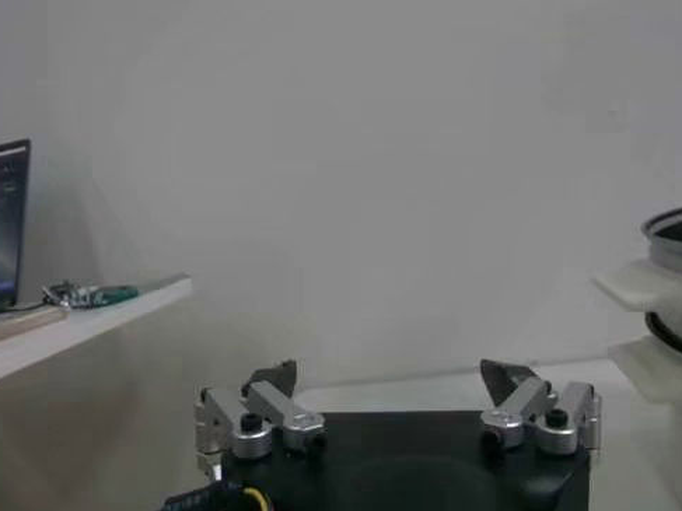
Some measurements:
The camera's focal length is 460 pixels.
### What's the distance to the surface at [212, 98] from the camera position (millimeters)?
About 696 mm.

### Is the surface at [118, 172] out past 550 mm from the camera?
Yes.

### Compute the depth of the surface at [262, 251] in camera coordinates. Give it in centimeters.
About 71.4 cm.

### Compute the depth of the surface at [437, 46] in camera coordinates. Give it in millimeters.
About 603 mm.

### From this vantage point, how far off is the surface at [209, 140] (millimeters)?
About 708 mm.

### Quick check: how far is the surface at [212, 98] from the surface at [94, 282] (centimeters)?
About 37.3 cm.

